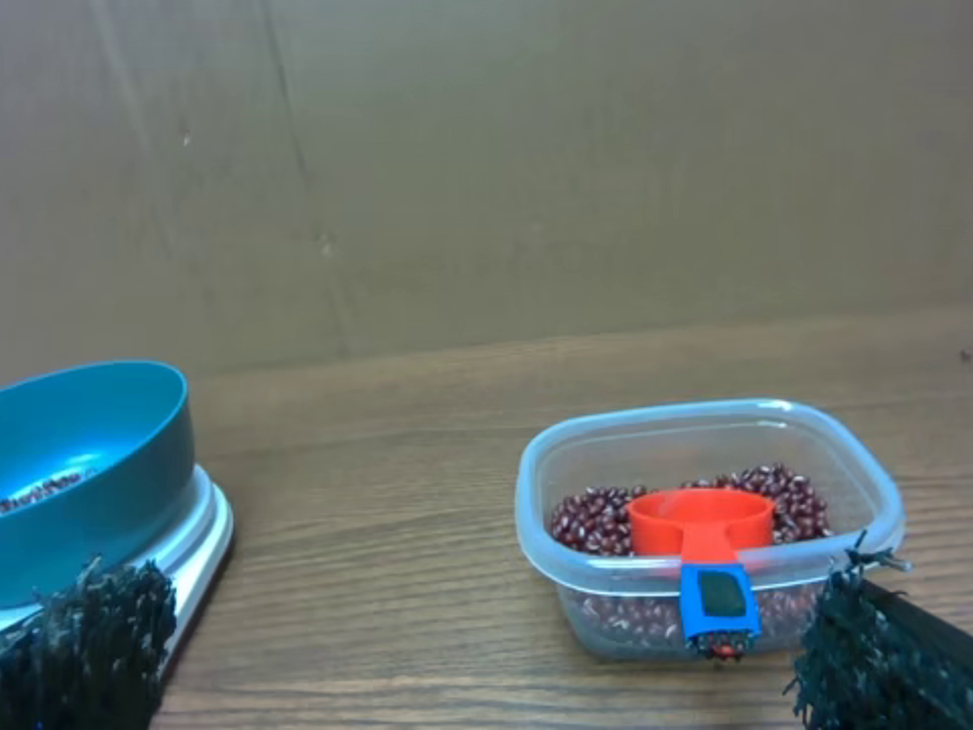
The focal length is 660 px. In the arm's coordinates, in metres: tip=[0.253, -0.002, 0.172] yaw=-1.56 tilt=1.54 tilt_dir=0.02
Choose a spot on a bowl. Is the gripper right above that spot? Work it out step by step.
Bowl: at (90, 422)
Going straight down, the gripper lands: below the image
Error right in the image ~ -0.283 m
Error up in the image ~ 0.291 m
Image right, in the arm's axes = (cos(yaw), sin(yaw)) = (cos(-1.56), sin(-1.56)) = (0.011, -1.000)
Image up, in the arm's axes = (-sin(yaw), cos(yaw)) = (1.000, 0.011)
Move = error right * image right + error up * image up = -0.283 * (0.011, -1.000) + 0.291 * (1.000, 0.011) = (0.288, 0.286) m
Target = tip + move = (0.253, -0.002) + (0.288, 0.286) = (0.541, 0.284) m
Length of the move = sqrt(0.288**2 + 0.286**2) = 0.406 m
Lined up (within 0.02 m)? 0.406 >= 0.02, so no
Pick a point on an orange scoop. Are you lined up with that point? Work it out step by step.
Orange scoop: at (690, 534)
Going straight down, the gripper lands: below the image
Error right in the image ~ 0.062 m
Error up in the image ~ 0.134 m
Image right, in the arm's axes = (cos(yaw), sin(yaw)) = (cos(-1.56), sin(-1.56)) = (0.011, -1.000)
Image up, in the arm's axes = (-sin(yaw), cos(yaw)) = (1.000, 0.011)
Move = error right * image right + error up * image up = 0.062 * (0.011, -1.000) + 0.134 * (1.000, 0.011) = (0.135, -0.061) m
Target = tip + move = (0.253, -0.002) + (0.135, -0.061) = (0.388, -0.063) m
Length of the move = sqrt(0.135**2 + (-0.061)**2) = 0.148 m
Lined up (within 0.02 m)? 0.148 >= 0.02, so no
